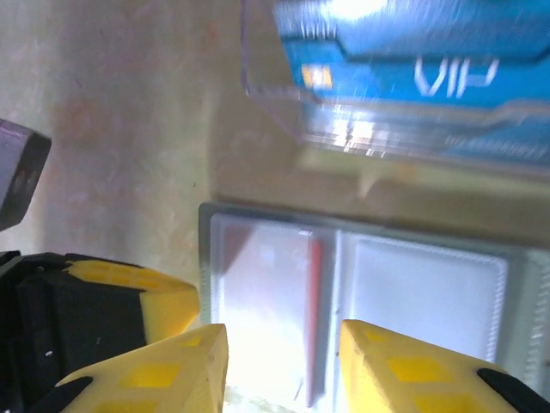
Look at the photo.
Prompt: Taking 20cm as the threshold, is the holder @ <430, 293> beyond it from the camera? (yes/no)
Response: no

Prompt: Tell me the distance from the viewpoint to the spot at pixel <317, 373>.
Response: about 15.8cm

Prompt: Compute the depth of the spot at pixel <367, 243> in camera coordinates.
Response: about 13.9cm

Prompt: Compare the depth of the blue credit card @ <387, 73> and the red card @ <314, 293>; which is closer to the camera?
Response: the blue credit card

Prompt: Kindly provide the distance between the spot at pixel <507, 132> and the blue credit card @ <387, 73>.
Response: about 4.1cm

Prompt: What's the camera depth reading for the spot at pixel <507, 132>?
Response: about 10.1cm

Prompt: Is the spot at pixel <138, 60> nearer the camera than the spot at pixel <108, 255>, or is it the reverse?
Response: the spot at pixel <138, 60>

